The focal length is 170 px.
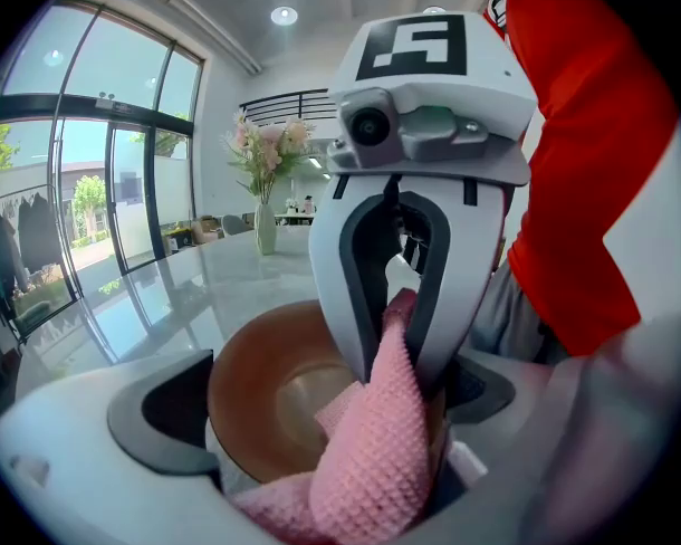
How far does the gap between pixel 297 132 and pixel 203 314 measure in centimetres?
38.5

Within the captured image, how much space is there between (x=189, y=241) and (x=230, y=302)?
3.584 metres

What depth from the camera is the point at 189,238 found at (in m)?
2.489

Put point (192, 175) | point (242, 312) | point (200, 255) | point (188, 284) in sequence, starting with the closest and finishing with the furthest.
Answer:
point (242, 312) < point (188, 284) < point (200, 255) < point (192, 175)

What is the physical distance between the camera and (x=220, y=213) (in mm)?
3355

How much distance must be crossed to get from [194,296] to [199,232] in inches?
134.47

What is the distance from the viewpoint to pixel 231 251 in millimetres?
481

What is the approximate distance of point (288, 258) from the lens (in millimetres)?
434

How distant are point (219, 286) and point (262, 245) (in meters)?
0.180

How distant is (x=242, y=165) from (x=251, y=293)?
28.4 cm

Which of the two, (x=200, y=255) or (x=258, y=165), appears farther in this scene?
(x=200, y=255)

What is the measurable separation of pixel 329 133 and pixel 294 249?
4.138m

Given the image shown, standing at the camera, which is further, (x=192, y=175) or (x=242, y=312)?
(x=192, y=175)

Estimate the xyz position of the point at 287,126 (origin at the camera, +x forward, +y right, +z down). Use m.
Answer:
(0.276, -0.107, -0.305)

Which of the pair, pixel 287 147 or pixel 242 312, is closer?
pixel 242 312

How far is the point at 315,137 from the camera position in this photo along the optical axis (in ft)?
10.768

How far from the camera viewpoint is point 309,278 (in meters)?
0.324

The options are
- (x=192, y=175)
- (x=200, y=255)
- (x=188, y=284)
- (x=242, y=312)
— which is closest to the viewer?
(x=242, y=312)

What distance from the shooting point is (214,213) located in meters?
3.185

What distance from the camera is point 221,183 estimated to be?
3199mm

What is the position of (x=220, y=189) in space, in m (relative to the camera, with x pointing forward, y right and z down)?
(3.201, -2.808, -1.973)

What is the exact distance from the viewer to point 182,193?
7.974 feet

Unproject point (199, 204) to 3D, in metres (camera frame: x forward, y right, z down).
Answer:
(2.820, -3.031, -1.467)
